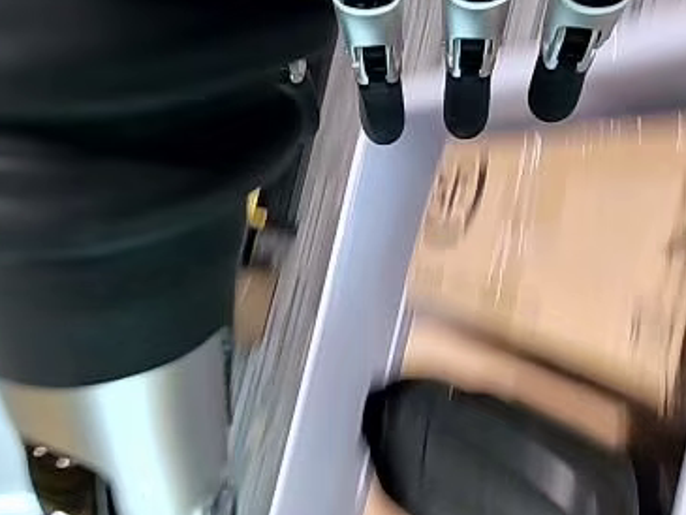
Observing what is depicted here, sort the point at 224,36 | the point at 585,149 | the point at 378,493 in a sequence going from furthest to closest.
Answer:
1. the point at 378,493
2. the point at 585,149
3. the point at 224,36

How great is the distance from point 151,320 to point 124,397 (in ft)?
0.049

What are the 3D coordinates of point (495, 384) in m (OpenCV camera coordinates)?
(0.098, 0.081, 0.377)

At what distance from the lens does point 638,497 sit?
285 mm

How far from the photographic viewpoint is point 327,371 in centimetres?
50.0

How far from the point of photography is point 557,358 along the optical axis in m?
0.325

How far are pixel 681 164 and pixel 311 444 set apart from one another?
0.364 meters

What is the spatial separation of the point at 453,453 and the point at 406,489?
2.61 inches

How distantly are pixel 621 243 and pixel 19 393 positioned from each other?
0.274 m

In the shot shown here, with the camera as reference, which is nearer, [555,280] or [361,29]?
[361,29]

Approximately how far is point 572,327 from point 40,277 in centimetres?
29.4

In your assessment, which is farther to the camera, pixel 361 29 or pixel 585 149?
pixel 585 149

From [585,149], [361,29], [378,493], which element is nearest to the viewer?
[361,29]

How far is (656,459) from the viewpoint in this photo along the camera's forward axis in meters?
0.275

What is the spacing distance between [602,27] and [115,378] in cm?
11.7

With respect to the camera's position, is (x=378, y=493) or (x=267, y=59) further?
(x=378, y=493)

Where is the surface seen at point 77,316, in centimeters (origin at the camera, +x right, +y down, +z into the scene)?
(-3.0, 0.7, 7.2)

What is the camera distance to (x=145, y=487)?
0.102 metres

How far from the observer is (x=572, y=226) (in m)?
0.315

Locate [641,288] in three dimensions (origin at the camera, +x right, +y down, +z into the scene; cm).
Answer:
(14.5, 1.5, 27.6)

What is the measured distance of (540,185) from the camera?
33.8 cm

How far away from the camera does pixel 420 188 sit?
476 mm

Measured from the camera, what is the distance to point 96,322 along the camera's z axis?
7.4 centimetres
